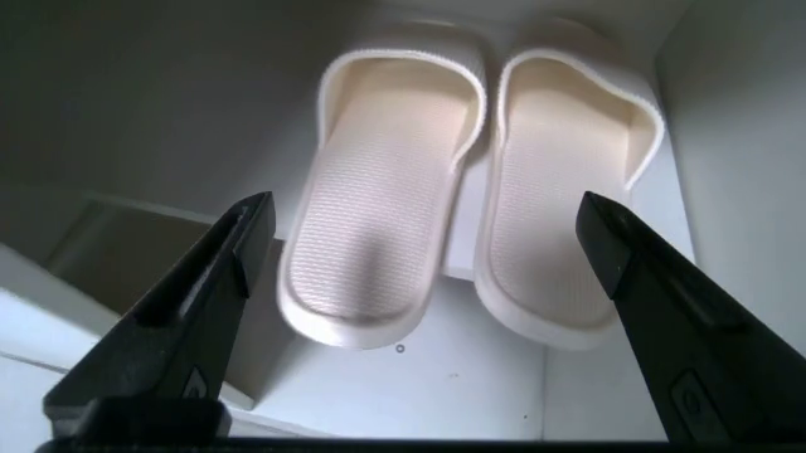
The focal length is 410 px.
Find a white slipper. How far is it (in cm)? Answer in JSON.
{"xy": [401, 89], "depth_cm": 23.3}
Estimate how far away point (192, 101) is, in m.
0.25
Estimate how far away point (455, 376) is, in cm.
38.8
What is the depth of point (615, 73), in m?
0.21
